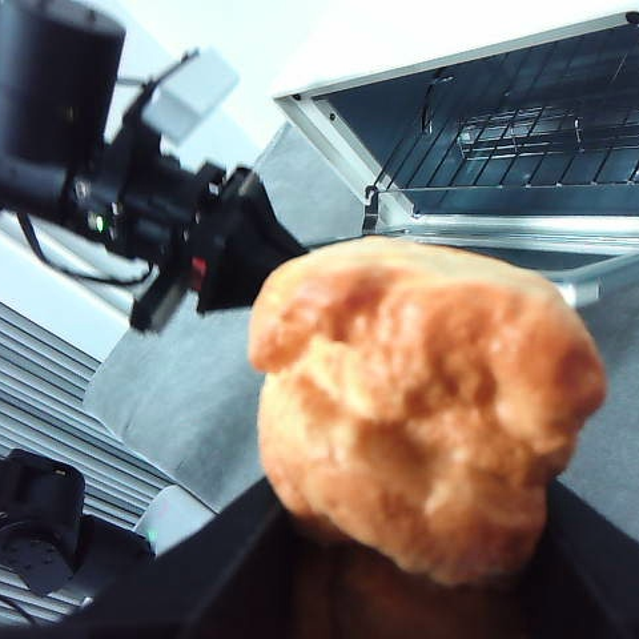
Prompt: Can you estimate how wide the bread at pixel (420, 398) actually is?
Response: The physical width of the bread at pixel (420, 398) comes out to 4.8 cm.

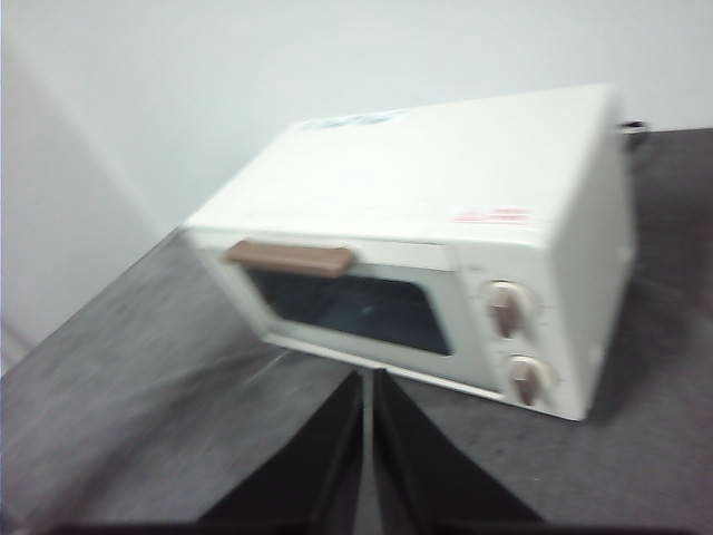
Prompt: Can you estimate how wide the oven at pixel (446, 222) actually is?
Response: The physical width of the oven at pixel (446, 222) comes out to 26.5 cm.

